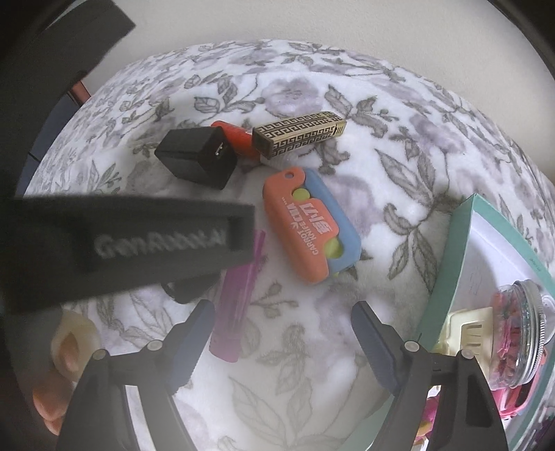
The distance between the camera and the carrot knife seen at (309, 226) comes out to 11.5 cm.
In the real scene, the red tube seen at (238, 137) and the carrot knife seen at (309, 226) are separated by 8.5 cm, point to point.
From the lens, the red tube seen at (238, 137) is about 13.9 cm away.
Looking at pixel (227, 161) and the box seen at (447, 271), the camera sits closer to the box seen at (447, 271).
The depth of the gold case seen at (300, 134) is 12.8 cm.
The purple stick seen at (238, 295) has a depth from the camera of 12.0 cm.
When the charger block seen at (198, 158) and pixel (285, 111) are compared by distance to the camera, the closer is the charger block seen at (198, 158).
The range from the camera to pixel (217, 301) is 12.8 cm.
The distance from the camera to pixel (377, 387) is 10.2 cm.
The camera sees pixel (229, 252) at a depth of 6.3 cm.
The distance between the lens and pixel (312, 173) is 13.0 cm.
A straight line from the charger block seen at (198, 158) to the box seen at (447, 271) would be 17.1 cm long.
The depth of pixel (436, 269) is 12.0 cm.
